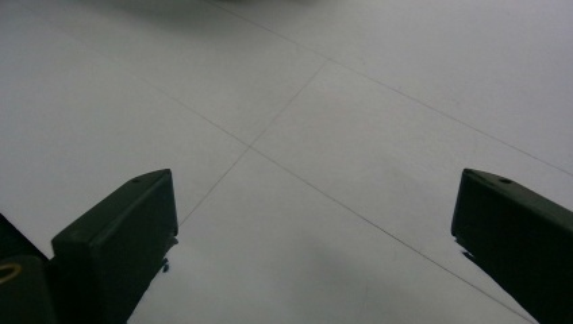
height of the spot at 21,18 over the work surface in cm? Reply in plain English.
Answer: Its height is 0.0 centimeters.
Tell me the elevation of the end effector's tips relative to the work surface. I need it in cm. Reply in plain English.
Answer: The drop is 5.3 centimeters.
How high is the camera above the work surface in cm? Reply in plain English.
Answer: The camera is at 15.6 centimeters.
